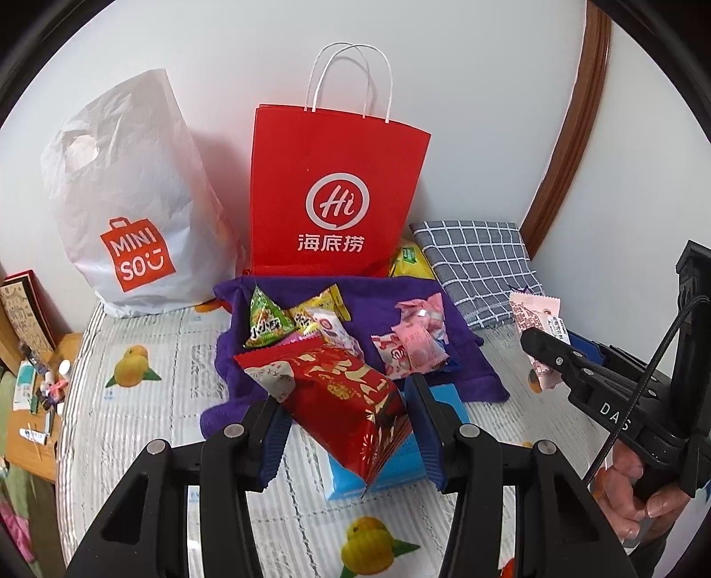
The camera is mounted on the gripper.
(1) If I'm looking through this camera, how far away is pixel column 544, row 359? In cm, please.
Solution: roughly 14.6 cm
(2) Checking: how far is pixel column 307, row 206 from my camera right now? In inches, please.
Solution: roughly 13.1 in
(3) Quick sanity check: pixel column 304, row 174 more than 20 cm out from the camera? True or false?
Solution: true
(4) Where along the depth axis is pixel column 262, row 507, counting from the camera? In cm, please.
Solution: roughly 19.9 cm
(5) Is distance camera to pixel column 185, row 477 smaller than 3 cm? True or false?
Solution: false
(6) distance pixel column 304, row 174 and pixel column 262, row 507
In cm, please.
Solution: roughly 36.5 cm
